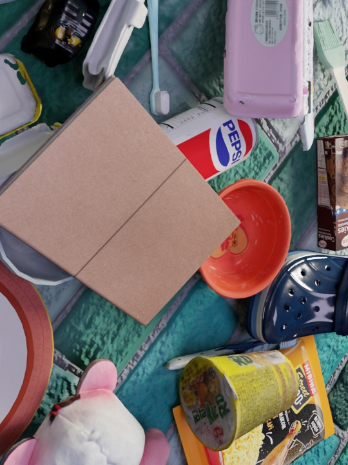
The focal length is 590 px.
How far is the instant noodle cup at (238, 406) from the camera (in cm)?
65.1
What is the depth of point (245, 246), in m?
0.63
